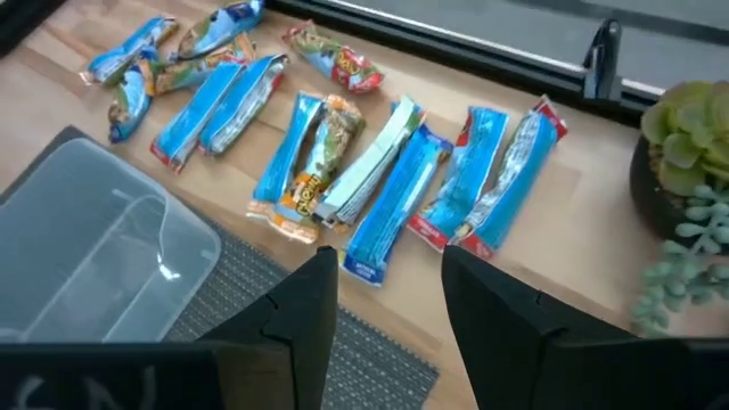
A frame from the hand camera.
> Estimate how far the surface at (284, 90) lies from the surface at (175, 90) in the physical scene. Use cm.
Around 14 centimetres.
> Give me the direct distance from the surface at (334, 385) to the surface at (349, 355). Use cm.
Around 2 centimetres.
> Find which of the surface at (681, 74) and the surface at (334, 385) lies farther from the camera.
The surface at (681, 74).
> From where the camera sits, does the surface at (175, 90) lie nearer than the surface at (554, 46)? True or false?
True.
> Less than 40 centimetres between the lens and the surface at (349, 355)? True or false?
True.
